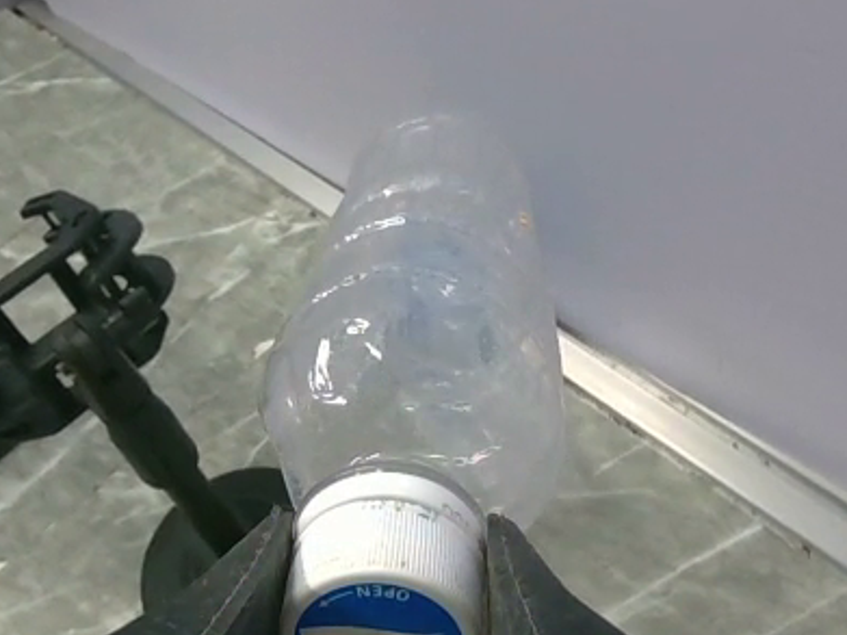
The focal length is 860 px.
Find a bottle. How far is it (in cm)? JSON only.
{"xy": [412, 404], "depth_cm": 15.3}
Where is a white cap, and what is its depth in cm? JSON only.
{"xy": [384, 627], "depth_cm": 12.1}
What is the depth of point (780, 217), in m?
0.316
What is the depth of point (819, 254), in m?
0.314
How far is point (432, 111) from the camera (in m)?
0.442
